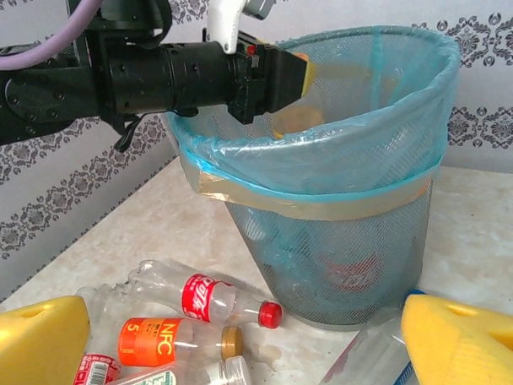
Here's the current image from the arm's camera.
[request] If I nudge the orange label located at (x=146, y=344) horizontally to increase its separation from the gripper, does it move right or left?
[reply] left
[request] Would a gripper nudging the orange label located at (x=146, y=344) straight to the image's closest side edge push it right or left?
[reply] left
